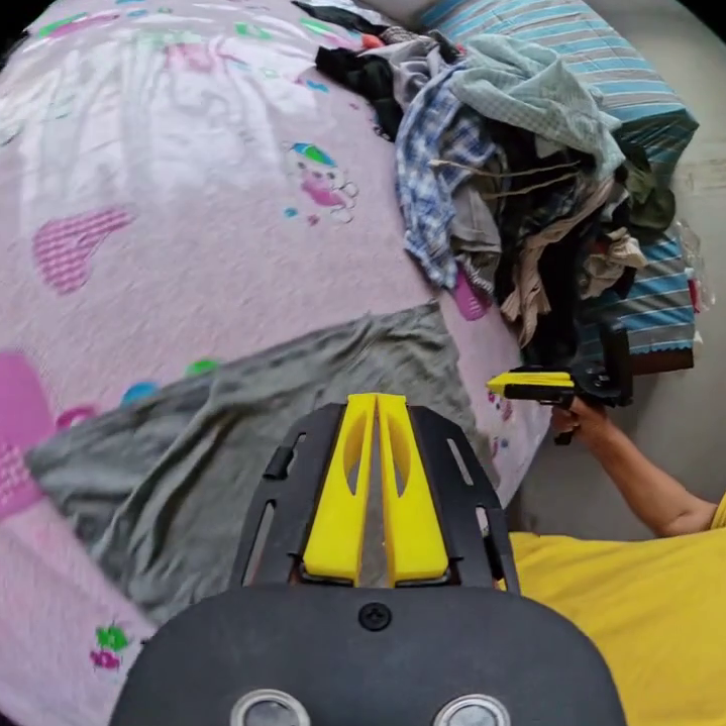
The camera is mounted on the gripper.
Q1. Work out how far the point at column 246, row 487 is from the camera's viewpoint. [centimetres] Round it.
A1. The camera is separated from the point at column 246, row 487 by 27cm.

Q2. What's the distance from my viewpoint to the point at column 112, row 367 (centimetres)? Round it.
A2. From where the picture was taken, the point at column 112, row 367 is about 22cm away.

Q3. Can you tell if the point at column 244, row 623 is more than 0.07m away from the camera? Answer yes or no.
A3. No

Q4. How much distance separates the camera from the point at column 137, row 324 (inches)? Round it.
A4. In this image, the depth of the point at column 137, row 324 is roughly 10in.

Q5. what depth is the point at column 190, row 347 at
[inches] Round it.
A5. The point at column 190, row 347 sits 11in from the camera.

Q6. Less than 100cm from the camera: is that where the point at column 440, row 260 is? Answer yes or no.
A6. Yes

